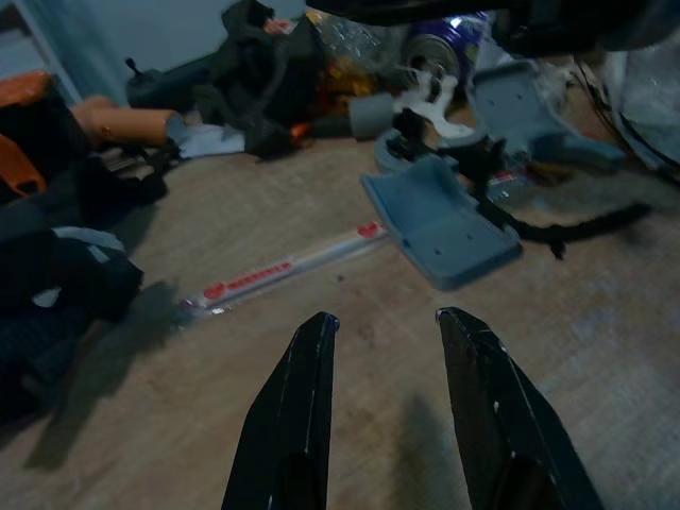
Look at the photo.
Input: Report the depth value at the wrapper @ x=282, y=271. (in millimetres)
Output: 234 millimetres.
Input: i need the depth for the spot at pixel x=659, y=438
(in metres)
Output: 0.140 metres.
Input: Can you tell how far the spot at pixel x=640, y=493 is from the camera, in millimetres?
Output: 130 millimetres.
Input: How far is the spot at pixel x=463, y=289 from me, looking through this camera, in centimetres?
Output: 20.1 centimetres.
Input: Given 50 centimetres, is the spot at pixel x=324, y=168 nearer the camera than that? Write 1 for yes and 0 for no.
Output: 1
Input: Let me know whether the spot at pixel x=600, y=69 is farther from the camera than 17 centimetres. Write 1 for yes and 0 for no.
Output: 1
